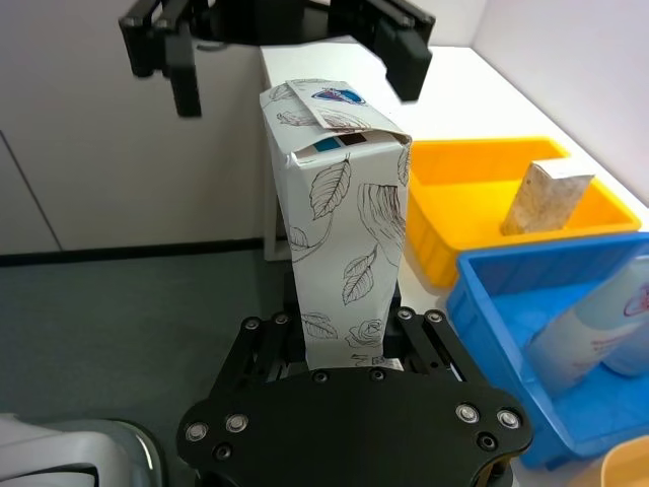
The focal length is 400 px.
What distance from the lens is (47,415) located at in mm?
918

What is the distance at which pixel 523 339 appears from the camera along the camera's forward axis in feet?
1.28

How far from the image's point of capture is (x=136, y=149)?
3.216 ft

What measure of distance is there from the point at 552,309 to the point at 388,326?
0.35 metres

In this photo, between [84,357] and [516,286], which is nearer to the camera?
[516,286]

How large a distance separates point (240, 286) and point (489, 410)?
45.38 inches

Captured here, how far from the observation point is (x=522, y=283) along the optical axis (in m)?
0.42

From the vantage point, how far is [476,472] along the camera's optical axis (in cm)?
9.4

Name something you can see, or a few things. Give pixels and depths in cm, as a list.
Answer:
- carton (340, 203): 10.9 cm

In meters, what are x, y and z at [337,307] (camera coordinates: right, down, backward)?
(0.004, 0.023, -0.137)

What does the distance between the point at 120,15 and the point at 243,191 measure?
1.654 feet

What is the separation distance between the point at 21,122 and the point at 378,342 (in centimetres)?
105.7

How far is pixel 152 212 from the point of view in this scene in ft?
3.72

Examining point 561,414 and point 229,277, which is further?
point 229,277

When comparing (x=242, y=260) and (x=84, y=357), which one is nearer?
(x=84, y=357)

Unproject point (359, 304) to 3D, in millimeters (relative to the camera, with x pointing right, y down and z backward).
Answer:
(11, 22, -137)

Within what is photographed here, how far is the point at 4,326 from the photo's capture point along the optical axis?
107.2 cm

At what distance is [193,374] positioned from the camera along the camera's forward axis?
101.4 cm
